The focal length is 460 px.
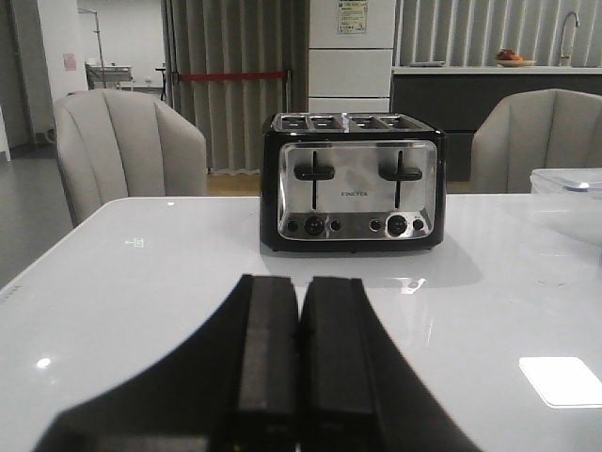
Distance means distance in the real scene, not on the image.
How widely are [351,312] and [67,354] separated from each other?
425 mm

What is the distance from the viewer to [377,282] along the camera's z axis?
578 mm

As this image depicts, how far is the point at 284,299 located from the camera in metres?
0.107

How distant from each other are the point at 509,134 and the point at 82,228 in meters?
1.459

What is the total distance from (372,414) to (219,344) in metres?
0.031

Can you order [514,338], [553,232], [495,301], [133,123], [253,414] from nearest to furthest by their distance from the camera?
[253,414]
[514,338]
[495,301]
[553,232]
[133,123]

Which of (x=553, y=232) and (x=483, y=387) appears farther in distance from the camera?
(x=553, y=232)

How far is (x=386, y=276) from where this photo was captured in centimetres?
59.3

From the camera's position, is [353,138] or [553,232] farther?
[553,232]

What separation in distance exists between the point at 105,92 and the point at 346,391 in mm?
1634

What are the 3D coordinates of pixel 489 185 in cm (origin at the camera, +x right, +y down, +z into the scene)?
(67.8, -7.2, 167.4)

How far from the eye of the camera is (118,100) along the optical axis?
1.531 meters

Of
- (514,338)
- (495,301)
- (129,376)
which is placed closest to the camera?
(129,376)

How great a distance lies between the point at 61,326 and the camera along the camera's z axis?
48.1 cm

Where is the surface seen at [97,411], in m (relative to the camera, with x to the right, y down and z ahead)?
(-0.028, 0.028, 0.064)

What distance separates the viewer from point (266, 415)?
7.3 centimetres

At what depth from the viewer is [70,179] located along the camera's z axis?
135.5cm

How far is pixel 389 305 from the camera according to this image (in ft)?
1.712

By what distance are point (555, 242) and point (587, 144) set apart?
1.055 m

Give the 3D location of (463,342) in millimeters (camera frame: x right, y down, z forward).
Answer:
(158, 134, 454)

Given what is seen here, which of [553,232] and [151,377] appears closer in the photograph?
[151,377]

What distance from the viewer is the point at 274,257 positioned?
645mm

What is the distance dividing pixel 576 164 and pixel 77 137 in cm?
161.5
